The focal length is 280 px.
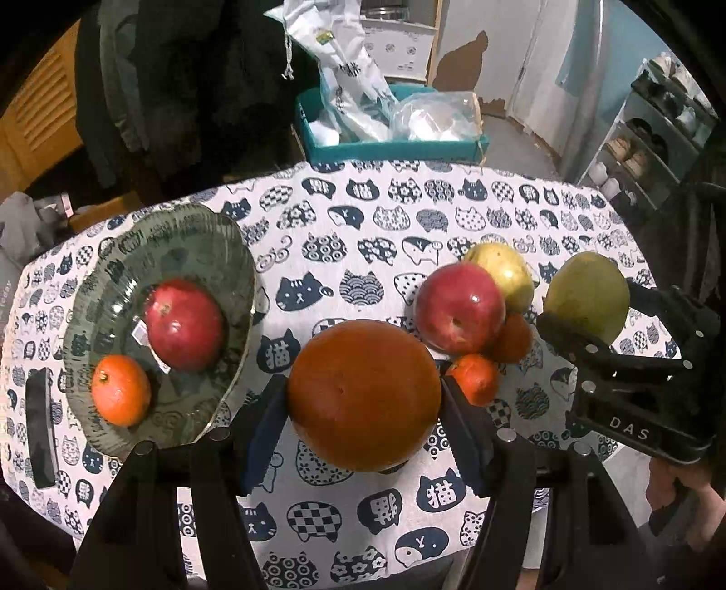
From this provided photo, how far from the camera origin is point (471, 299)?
18.3 cm

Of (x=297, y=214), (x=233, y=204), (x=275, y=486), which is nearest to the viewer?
(x=275, y=486)

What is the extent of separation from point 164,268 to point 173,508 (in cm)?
28.4

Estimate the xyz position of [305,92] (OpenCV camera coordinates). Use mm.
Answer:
(-118, -451, 452)

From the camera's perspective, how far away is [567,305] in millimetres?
130

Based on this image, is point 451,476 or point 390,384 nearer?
point 390,384

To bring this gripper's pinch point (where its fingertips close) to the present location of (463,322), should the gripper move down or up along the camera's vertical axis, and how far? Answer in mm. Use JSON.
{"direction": "up", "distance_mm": 23}

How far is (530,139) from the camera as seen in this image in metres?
1.29

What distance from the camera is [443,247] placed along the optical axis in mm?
291

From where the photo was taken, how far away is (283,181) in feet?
0.96

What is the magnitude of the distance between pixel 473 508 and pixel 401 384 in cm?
15.8

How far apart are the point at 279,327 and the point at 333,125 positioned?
432 mm

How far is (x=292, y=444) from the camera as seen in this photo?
0.579ft

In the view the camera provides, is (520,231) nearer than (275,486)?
No

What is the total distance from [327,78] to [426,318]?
0.44 meters

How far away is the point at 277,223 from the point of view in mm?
260

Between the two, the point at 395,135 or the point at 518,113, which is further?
the point at 518,113

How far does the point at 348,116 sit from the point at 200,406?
0.49 metres

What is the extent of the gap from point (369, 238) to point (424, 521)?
0.26 metres

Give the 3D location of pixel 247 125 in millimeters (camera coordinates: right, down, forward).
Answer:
(-238, -377, 458)

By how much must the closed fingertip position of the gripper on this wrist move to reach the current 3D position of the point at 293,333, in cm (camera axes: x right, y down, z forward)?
(-5.2, -1.3, 8.2)

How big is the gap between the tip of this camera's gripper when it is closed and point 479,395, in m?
0.10

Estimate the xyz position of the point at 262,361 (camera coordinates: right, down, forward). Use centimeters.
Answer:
(-7.7, 4.4, 20.8)

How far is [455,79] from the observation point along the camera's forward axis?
1.15 metres

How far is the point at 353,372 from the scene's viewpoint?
0.10 metres

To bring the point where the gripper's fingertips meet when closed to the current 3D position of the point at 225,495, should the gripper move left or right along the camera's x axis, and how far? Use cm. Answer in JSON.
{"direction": "left", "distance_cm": 3.2}

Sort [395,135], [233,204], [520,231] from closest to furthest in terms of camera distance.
[233,204] < [520,231] < [395,135]
